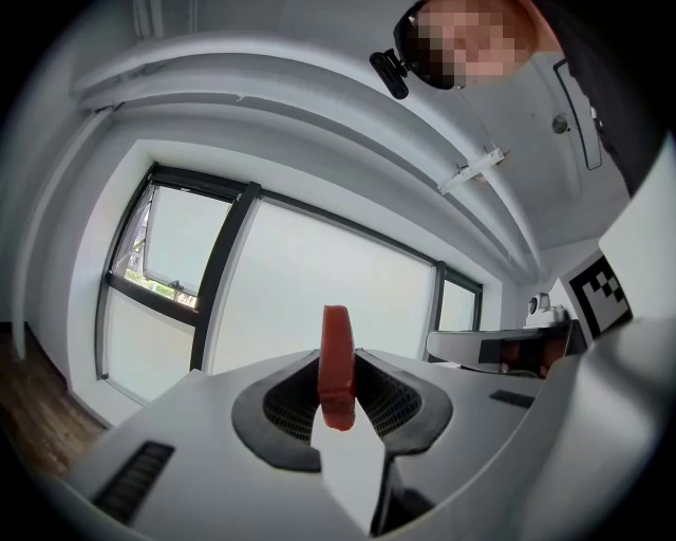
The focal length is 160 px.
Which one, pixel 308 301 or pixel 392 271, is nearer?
pixel 308 301

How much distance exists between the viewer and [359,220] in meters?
1.047

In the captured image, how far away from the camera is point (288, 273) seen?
3.104ft

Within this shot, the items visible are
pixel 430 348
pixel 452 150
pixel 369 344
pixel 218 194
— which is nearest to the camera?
pixel 430 348

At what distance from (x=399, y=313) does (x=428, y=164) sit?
1.037 m

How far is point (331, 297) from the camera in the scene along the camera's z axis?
1.019 metres

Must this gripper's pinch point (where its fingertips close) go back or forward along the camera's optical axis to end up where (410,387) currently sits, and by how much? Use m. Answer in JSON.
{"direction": "back", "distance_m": 0.056}

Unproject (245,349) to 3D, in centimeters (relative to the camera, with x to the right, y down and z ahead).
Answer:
(-54.4, 45.6, 80.1)

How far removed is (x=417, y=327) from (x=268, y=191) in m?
1.535

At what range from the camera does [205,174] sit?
2.514 feet

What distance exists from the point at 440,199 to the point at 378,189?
47.4 centimetres

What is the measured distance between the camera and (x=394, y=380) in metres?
0.061

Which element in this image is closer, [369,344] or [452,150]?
[452,150]

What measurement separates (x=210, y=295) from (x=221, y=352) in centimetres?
35.0

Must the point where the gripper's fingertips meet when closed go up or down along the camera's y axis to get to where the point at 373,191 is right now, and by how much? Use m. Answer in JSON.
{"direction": "up", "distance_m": 0.504}

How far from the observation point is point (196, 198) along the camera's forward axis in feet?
2.609

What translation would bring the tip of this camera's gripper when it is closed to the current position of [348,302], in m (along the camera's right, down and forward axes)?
(0.054, 0.157, 0.945)

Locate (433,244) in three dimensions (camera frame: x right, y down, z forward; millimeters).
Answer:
(713, -202, 1088)

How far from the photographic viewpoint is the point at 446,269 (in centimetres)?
133.8

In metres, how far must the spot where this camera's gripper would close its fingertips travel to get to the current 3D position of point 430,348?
0.103

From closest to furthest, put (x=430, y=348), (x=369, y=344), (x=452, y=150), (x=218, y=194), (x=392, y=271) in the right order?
(x=430, y=348) < (x=452, y=150) < (x=218, y=194) < (x=369, y=344) < (x=392, y=271)

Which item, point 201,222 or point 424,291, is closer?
point 201,222

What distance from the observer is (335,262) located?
106.0 centimetres

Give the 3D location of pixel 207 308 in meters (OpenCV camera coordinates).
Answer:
(-0.687, 0.192, 0.687)

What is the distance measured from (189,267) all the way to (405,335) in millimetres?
1654

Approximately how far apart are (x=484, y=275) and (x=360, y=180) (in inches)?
62.16

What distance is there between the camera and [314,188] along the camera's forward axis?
0.826 m
